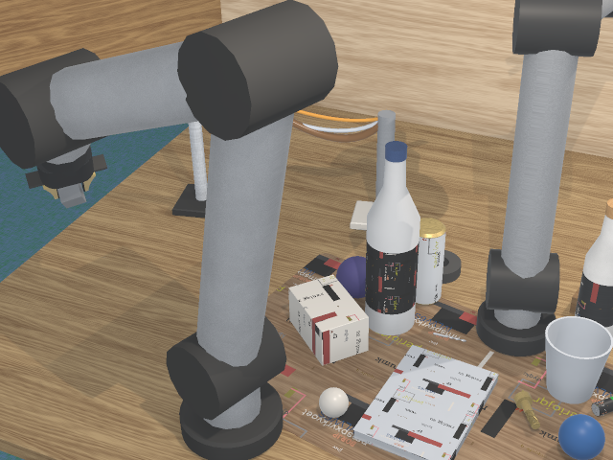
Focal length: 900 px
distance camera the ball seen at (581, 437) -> 1.11 meters
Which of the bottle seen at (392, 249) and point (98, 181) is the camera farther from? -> point (98, 181)
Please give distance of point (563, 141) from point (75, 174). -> 0.63 meters
